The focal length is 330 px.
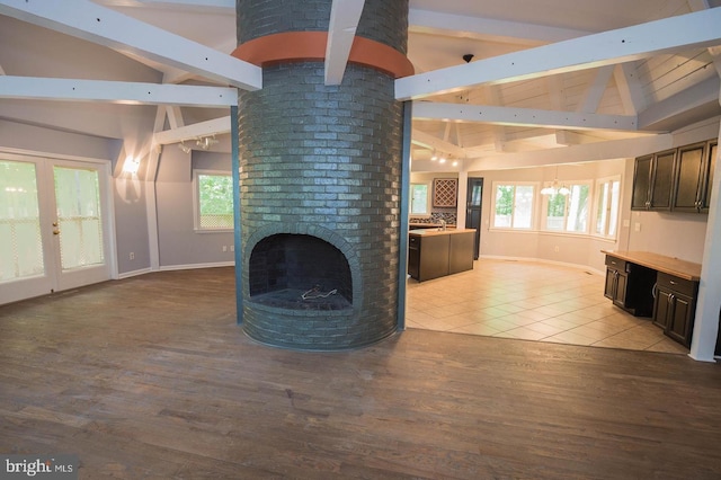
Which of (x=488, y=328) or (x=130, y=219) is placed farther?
(x=130, y=219)

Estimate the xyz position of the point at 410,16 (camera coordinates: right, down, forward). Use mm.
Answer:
(555, -2475, 3629)

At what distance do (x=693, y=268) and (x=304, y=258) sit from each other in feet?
14.7

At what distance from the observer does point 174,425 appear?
84.9 inches

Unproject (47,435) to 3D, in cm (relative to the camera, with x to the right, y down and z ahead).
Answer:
(-195, 122, 204)

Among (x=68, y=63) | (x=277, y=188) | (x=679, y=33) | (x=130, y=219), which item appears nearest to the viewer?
(x=679, y=33)

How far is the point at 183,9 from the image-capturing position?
11.6 feet

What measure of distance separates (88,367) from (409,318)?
3352 millimetres

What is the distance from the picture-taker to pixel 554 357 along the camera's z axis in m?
3.21

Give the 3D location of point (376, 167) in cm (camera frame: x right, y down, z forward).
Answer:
(16, -73, 331)

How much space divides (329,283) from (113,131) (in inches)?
182

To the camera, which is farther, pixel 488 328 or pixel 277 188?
pixel 488 328

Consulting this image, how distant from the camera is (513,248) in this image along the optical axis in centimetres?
886

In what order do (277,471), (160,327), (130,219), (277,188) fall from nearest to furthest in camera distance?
1. (277,471)
2. (277,188)
3. (160,327)
4. (130,219)

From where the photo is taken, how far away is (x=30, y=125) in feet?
15.4

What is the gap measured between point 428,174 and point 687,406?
8.11 meters

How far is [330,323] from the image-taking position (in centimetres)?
330

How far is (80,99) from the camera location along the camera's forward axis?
324 cm

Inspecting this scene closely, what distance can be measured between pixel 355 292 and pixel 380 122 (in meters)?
1.73

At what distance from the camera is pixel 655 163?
447 cm

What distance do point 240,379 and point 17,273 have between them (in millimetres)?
4487

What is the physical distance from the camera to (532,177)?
336 inches

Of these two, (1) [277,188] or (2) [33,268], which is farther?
(2) [33,268]
